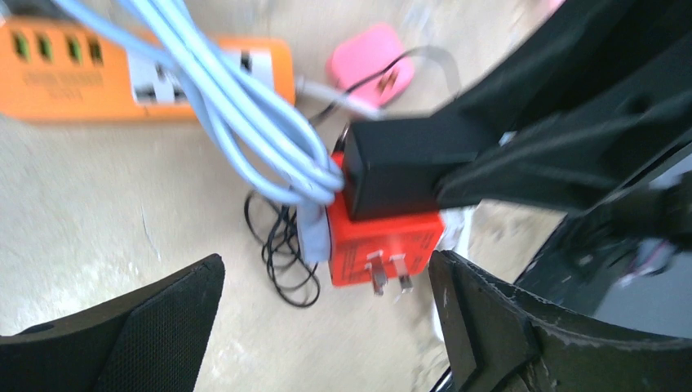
1. gap between jaw tips and the pink adapter (millimeters)? A rough figure will do. Answer in JSON.
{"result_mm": 194}
